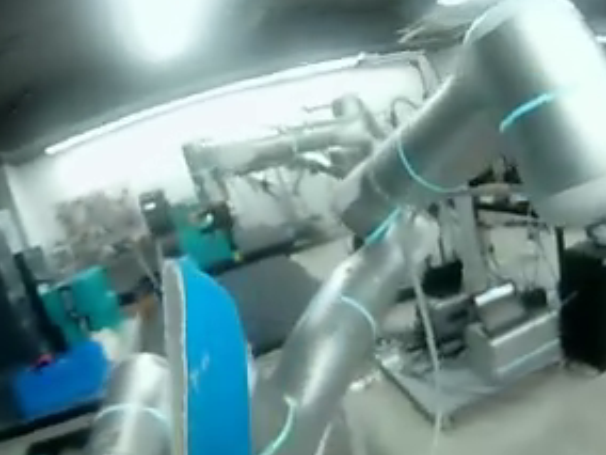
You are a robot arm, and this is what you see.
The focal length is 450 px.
<question>How far into the scene is the point at 415,421, counting from the camera? Roughly is fine.</question>
<answer>1.8 m</answer>
<question>In this picture, how far from the camera is the point at 80,308? Roughly is fine.</question>
<answer>1.8 m</answer>
<question>What is the depth value of the point at 423,409? Roughly is fine.</question>
<answer>1.8 m</answer>
<question>Straight-line distance, the point at 80,308 to the point at 415,421? Roughly is fine.</question>
<answer>1.6 m</answer>
